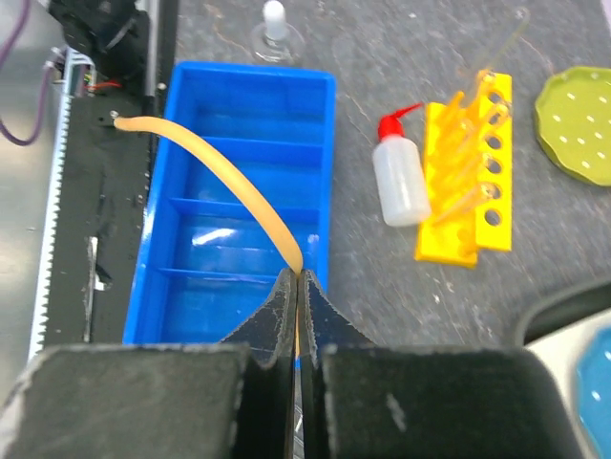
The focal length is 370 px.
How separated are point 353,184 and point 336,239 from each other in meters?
0.08

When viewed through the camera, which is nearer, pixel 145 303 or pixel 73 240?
pixel 145 303

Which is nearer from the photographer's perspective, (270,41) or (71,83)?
(270,41)

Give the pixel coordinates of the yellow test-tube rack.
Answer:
(474, 182)

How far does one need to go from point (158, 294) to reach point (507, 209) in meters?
0.41

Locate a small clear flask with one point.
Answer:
(275, 33)

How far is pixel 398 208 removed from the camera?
1.487ft

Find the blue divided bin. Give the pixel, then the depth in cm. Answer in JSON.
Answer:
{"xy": [329, 143], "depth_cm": 43.5}

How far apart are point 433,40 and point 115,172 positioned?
1.707 feet

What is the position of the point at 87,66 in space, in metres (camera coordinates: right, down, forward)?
(-0.320, -0.242, 0.547)

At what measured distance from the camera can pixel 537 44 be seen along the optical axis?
1.953 feet

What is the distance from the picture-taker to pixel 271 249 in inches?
18.89

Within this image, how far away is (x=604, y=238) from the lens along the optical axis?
1.668ft

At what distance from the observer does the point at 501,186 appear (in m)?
0.42

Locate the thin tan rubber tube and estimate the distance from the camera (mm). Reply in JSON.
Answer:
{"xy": [220, 163], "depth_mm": 139}

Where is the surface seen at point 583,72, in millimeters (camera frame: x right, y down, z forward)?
(422, -238, 557)

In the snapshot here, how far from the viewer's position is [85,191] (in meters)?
0.49

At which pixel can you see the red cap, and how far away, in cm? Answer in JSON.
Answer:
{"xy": [389, 127], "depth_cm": 49.3}

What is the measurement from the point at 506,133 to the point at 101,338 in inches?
21.35

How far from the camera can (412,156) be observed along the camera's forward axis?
18.66 inches

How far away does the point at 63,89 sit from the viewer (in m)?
0.53

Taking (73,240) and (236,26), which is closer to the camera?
(73,240)
